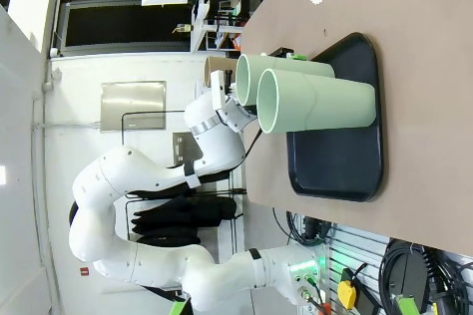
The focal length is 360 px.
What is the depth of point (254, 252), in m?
1.03
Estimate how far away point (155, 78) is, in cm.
384.0
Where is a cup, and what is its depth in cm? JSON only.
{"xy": [296, 102], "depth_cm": 44.1}
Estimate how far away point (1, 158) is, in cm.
245.4
